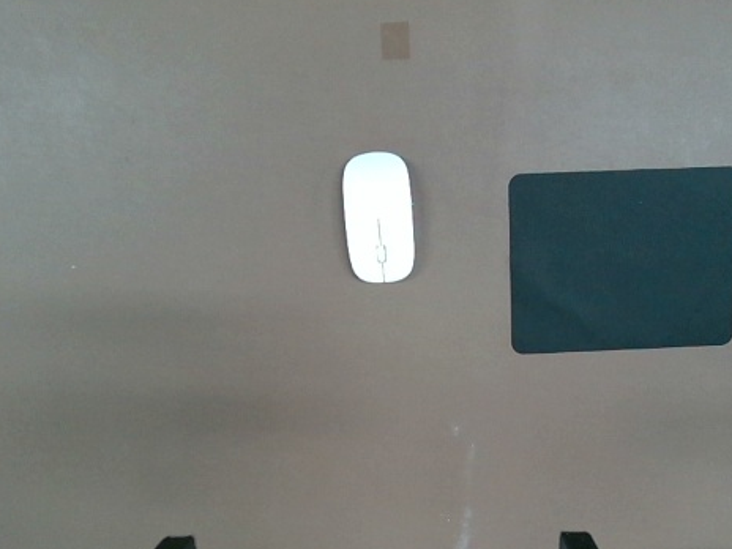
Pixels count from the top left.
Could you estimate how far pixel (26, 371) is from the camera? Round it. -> 59 cm.
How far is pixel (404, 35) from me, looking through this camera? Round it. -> 53 cm.
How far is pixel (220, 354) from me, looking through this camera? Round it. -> 57 cm.
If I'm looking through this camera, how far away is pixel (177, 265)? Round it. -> 57 cm.
